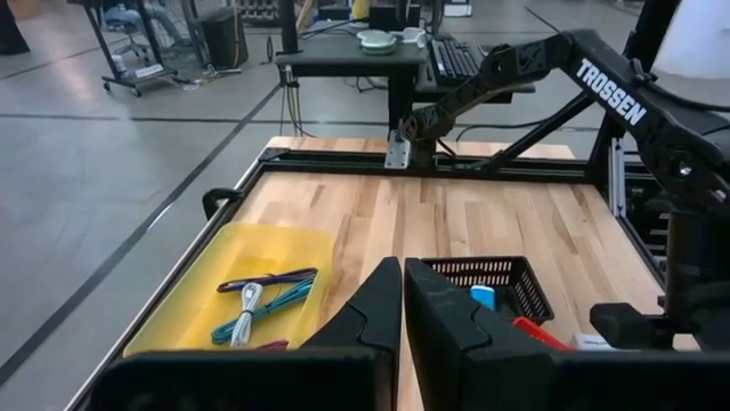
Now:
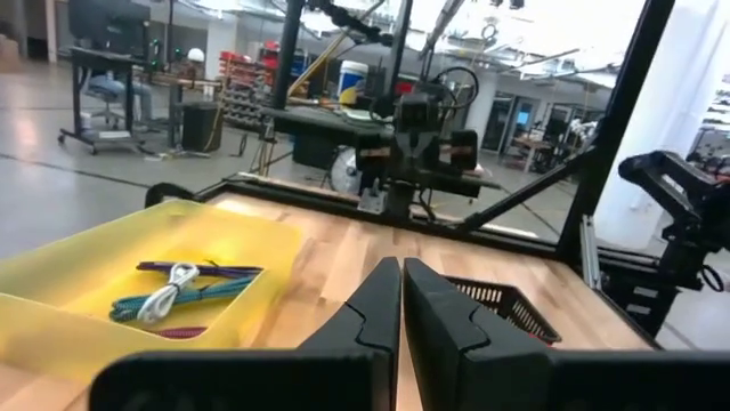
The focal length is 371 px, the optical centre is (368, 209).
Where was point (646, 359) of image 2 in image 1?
on the gripper
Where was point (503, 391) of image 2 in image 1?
on the gripper
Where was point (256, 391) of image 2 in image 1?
on the gripper
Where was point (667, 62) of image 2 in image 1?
out of view
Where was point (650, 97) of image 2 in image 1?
out of view
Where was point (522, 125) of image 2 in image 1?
out of view
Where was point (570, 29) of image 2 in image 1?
out of view
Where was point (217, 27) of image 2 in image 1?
out of view
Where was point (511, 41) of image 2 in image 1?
out of view
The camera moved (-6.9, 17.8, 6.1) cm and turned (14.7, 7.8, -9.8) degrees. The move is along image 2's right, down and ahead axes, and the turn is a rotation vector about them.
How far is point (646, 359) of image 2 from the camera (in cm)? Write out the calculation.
In image 1: it moves with the camera, so can't triangulate
Estimated depth ≈ 3.5 cm
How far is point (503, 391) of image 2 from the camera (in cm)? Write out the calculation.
In image 1: it moves with the camera, so can't triangulate
Estimated depth ≈ 4.5 cm
